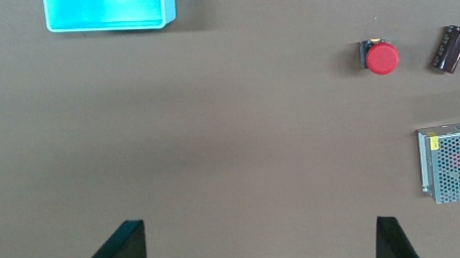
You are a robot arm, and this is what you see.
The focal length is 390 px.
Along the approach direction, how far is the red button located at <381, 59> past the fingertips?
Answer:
Close to 313 mm.
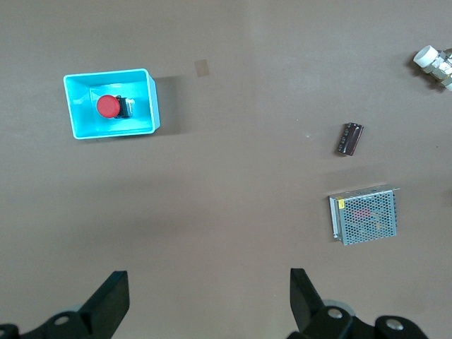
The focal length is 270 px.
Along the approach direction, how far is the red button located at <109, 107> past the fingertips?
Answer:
Close to 311 mm.
